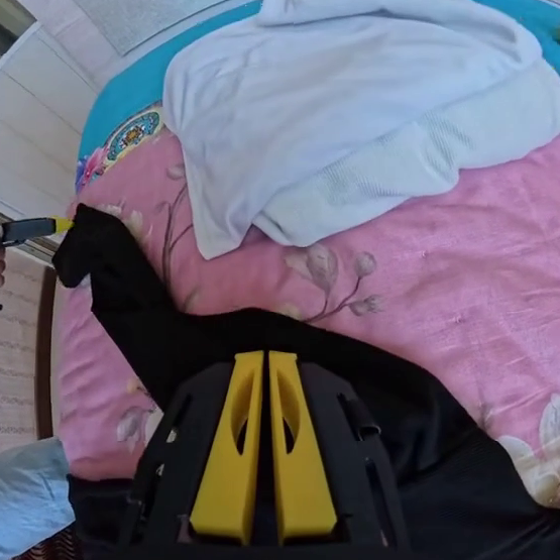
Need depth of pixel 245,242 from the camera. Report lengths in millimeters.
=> I'd say 236 mm.
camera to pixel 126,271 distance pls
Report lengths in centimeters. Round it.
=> Pixel 126,271 sits about 24 cm away.
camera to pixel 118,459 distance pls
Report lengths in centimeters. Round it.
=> The depth is 20 cm.
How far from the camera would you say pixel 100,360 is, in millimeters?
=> Depth: 245 mm.
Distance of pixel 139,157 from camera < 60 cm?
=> yes
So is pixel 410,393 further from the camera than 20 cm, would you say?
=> no
